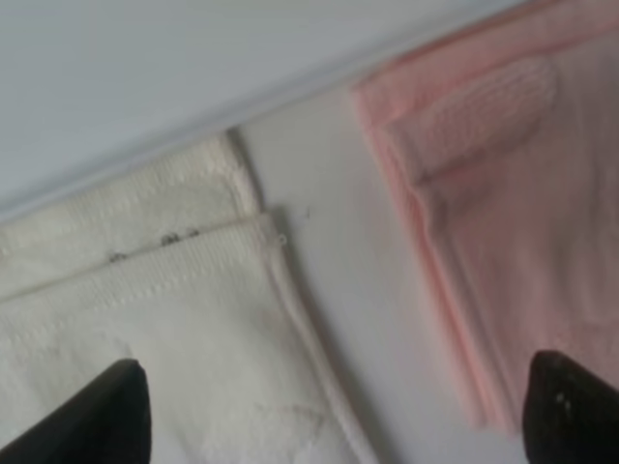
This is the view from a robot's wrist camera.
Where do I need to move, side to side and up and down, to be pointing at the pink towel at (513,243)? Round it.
Right: 0.06 m, up: 0.00 m.
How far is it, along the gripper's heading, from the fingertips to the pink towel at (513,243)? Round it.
0.06 m.
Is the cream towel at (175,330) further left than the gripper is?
Yes.
